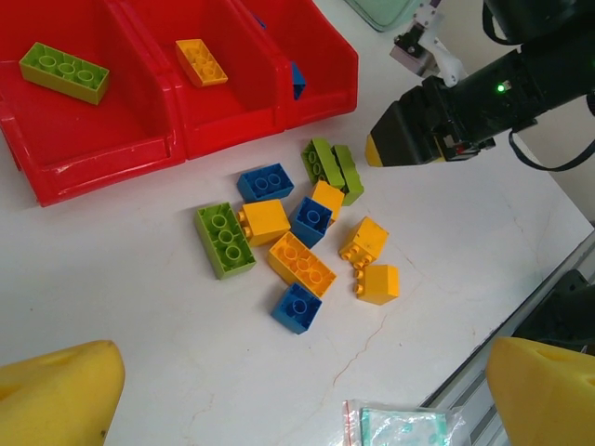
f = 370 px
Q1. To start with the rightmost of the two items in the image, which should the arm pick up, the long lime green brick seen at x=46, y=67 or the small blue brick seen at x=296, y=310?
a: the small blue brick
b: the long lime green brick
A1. a

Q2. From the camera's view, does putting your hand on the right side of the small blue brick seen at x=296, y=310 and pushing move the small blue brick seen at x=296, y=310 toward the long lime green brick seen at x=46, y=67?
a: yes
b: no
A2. a

